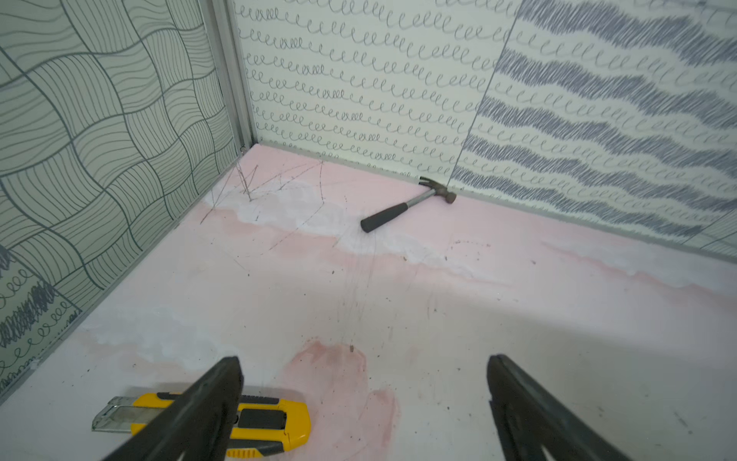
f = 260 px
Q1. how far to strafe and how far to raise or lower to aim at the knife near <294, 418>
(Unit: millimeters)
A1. Left: 55 millimeters; down: 130 millimeters.

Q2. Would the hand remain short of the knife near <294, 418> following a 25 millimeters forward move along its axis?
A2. Yes.

